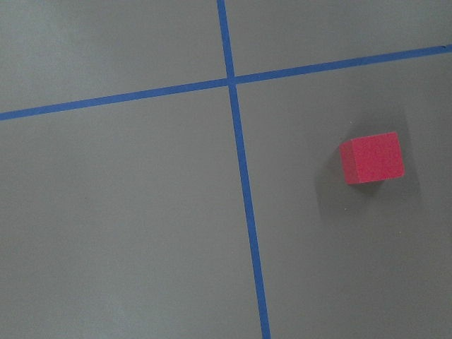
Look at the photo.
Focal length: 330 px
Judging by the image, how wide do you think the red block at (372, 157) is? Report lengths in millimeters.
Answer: 69
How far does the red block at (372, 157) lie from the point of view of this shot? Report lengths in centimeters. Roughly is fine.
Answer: 35
